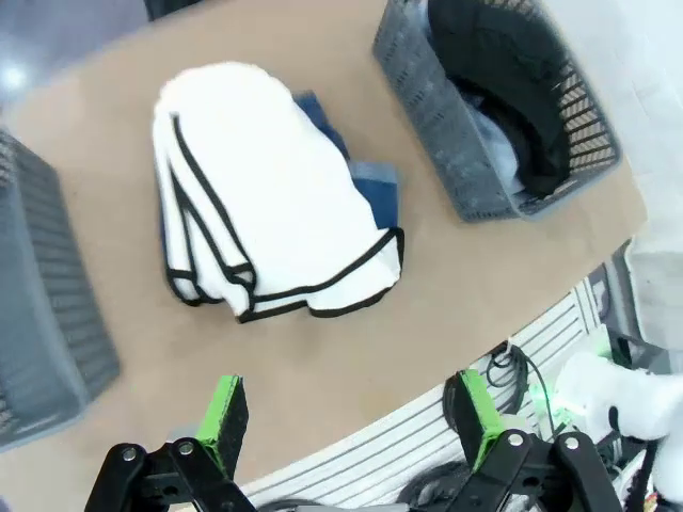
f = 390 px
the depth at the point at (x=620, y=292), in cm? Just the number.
161.4

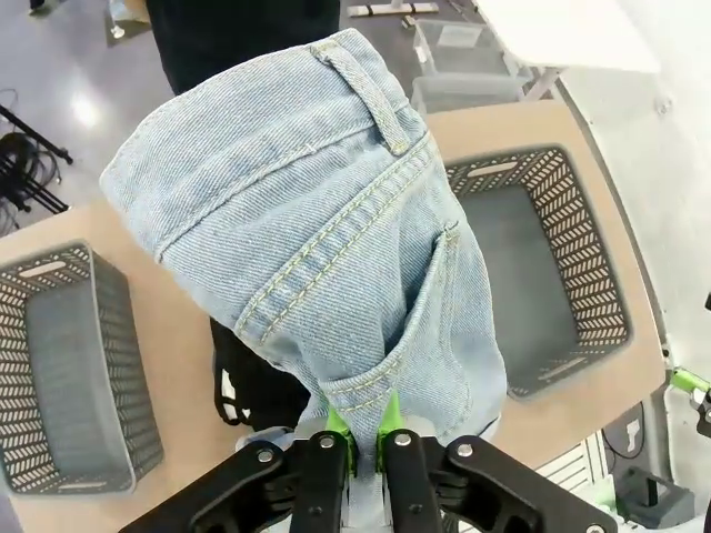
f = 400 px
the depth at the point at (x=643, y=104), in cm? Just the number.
133.3

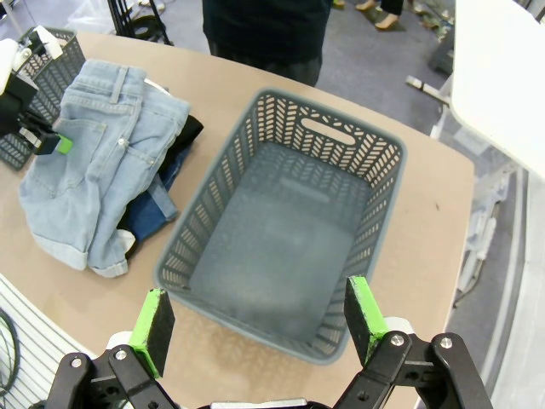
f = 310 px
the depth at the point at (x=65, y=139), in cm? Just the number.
36.2

